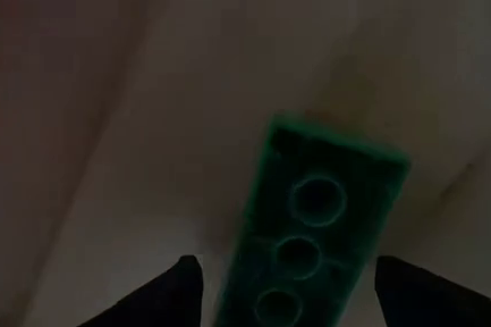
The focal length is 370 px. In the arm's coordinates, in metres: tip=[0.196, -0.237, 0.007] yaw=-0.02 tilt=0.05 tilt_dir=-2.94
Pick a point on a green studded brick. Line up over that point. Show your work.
Green studded brick: pixel (309, 256)
Where the gripper would land: (292, 258)
Offset right in the image ~ 0.005 m
Offset up in the image ~ 0.001 m
Image right, in the arm's axes = (cos(yaw), sin(yaw)) = (cos(-0.02), sin(-0.02)) = (1.000, -0.020)
Image up, in the arm's axes = (-sin(yaw), cos(yaw)) = (0.020, 1.000)
Move = offset right * image right + offset up * image up = 0.005 * (1.000, -0.020) + 0.001 * (0.020, 1.000) = (0.005, 0.001) m
Goal = tip + move = (0.196, -0.237) + (0.005, 0.001) = (0.201, -0.236) m
Distance to move = sqrt(0.005**2 + 0.001**2) = 0.005 m
Lined up already (within 0.02 m)? 0.005 < 0.02, so yes
